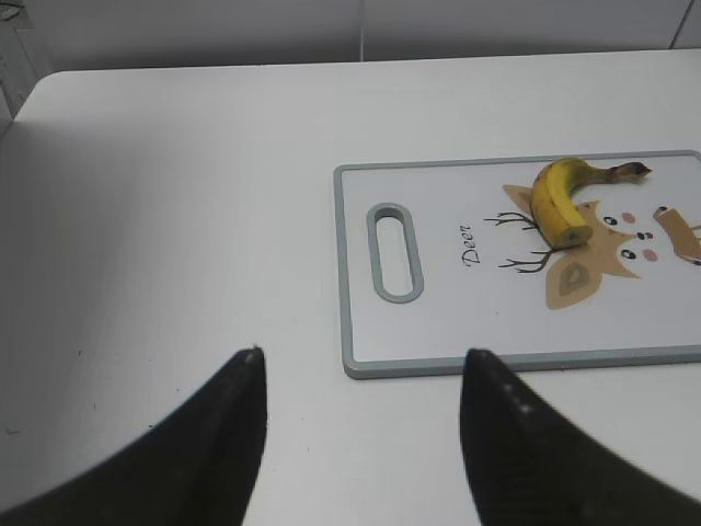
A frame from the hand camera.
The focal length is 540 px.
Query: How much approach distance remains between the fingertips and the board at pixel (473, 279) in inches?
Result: approx. 11.7 in
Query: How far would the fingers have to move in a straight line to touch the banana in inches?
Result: approx. 14.3 in
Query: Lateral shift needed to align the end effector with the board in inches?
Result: right: 3.7 in
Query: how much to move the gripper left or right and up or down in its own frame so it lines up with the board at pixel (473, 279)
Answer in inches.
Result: right: 3.7 in, down: 4.2 in
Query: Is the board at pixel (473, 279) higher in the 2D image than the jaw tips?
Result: yes
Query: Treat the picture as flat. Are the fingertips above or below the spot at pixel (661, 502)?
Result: above
